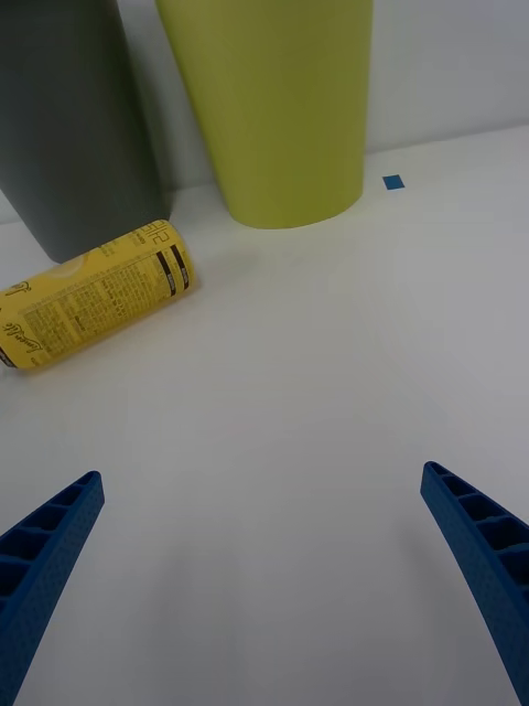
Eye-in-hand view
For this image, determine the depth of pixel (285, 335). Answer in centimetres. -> 32.6 centimetres
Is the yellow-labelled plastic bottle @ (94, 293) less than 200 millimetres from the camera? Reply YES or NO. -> NO
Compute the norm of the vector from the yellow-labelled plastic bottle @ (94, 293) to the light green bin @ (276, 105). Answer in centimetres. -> 21.9 centimetres
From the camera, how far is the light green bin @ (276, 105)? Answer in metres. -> 0.363 metres
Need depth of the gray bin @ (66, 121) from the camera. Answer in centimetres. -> 37.8 centimetres
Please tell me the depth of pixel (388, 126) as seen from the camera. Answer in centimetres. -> 54.8 centimetres
